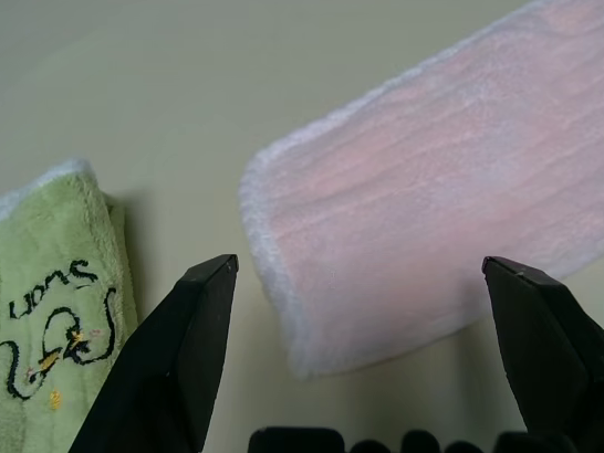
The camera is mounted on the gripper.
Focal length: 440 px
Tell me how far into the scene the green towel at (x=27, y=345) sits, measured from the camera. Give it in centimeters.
16.9 centimeters
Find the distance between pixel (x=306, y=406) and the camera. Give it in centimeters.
16.0 centimeters
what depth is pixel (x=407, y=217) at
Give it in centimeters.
18.8 centimeters
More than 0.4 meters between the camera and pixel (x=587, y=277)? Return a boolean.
false
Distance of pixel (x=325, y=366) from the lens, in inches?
6.5 inches
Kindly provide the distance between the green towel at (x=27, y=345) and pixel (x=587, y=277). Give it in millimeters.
210 millimeters
